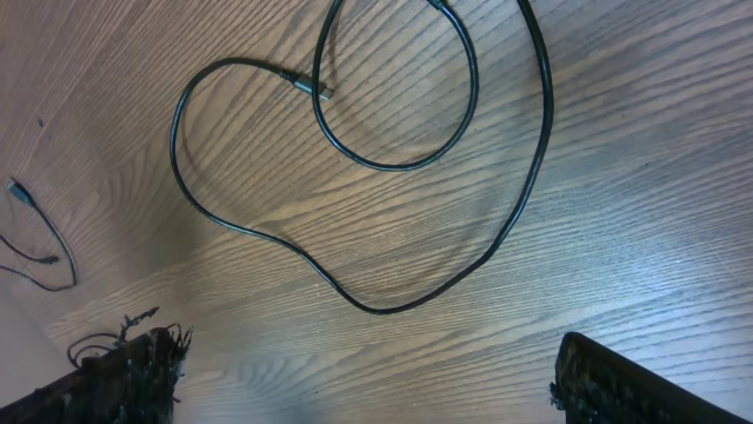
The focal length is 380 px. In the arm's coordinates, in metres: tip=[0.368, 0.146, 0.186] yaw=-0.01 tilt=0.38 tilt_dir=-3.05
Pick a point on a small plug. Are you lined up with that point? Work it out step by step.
Small plug: at (301, 83)
Going straight down, the gripper lands at: (482, 141)
Error right in the image ≈ -0.137 m
Error up in the image ≈ 0.030 m
Image right, in the arm's axes = (cos(yaw), sin(yaw)) = (cos(-0.01), sin(-0.01)) = (1.000, -0.010)
Image up, in the arm's axes = (-sin(yaw), cos(yaw)) = (0.010, 1.000)
Move = error right × image right + error up × image up = -0.137 × (1.000, -0.010) + 0.030 × (0.010, 1.000) = (-0.137, 0.031) m
Goal = tip + move = (0.368, 0.146) + (-0.137, 0.031) = (0.231, 0.177) m
Length of the move = √((-0.137)² + 0.031²) = 0.140 m
Lined up (within 0.02 m)? 0.140 ≥ 0.02, so no
